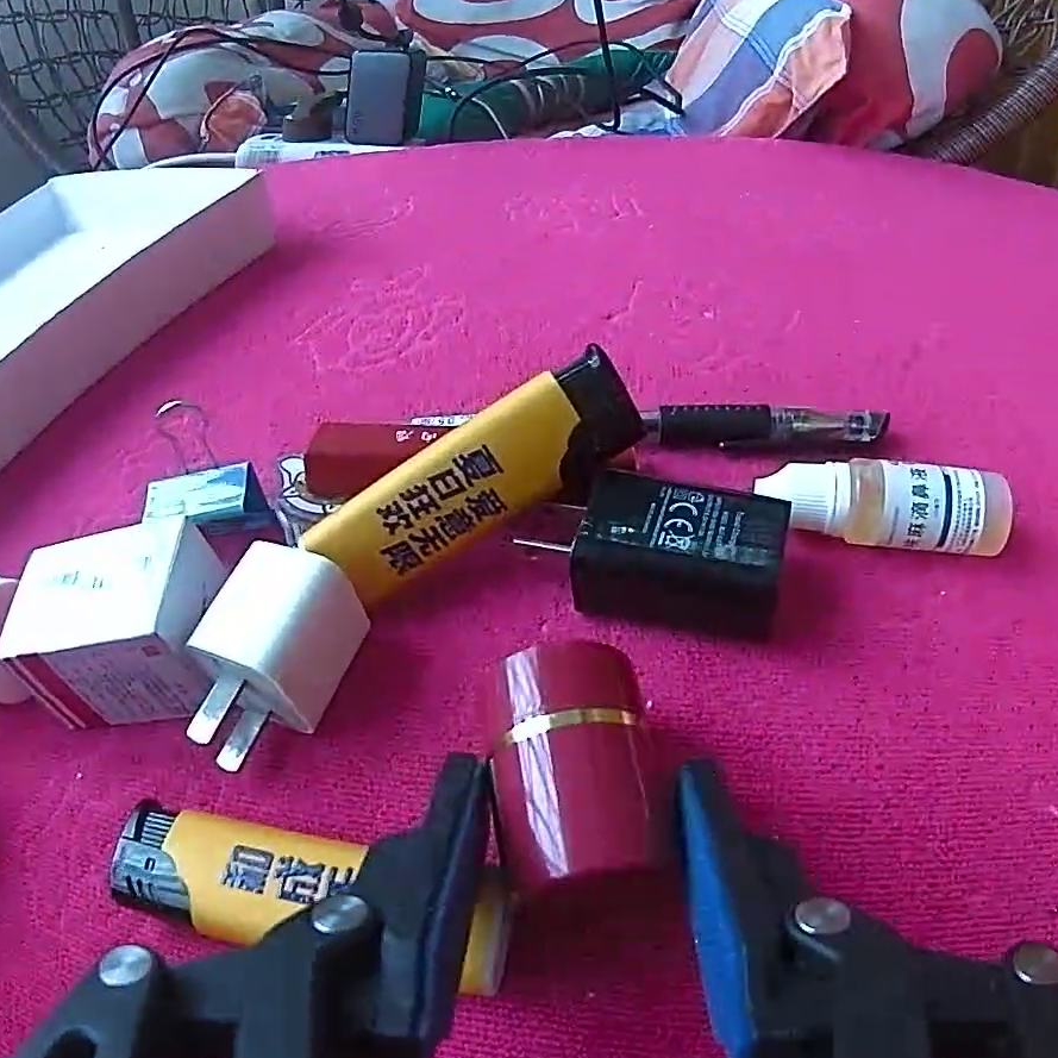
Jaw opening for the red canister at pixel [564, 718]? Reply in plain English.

The span of the red canister at pixel [564, 718] from edge to edge is 1.0 in.

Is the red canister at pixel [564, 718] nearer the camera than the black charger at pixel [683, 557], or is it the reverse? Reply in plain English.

Depth-wise, of the red canister at pixel [564, 718] and the black charger at pixel [683, 557], the nearer is the red canister.

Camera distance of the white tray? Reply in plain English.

Relative to the camera, the white tray sits at a depth of 8.3 in.

